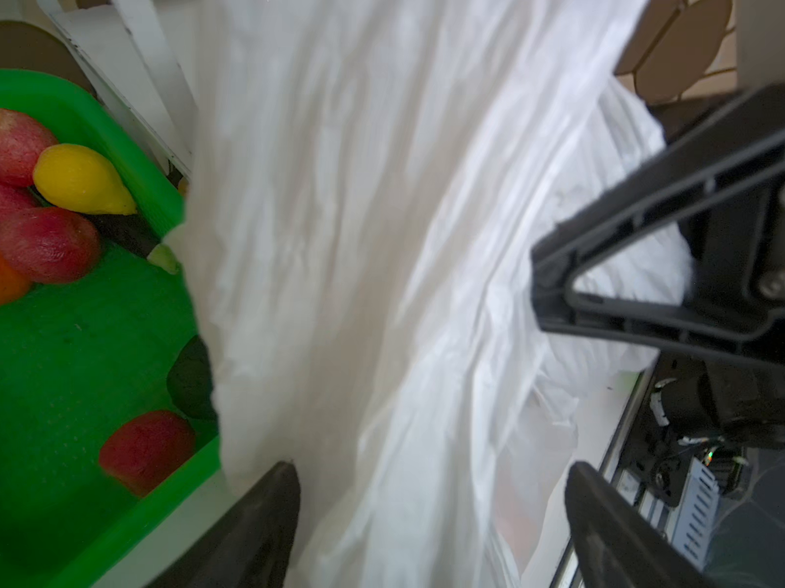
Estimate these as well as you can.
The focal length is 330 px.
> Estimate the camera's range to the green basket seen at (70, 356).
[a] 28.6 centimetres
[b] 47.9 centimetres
[a] 28.6 centimetres
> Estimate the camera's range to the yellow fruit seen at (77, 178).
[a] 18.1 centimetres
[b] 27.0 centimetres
[b] 27.0 centimetres
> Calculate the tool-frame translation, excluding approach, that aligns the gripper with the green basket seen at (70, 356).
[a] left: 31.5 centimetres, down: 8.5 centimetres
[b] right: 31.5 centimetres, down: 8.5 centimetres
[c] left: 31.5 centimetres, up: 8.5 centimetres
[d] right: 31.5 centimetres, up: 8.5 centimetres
[a] left: 31.5 centimetres, down: 8.5 centimetres
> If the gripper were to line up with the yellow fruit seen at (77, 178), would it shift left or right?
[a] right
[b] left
[b] left
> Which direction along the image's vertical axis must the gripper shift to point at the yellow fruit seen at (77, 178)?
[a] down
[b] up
[b] up
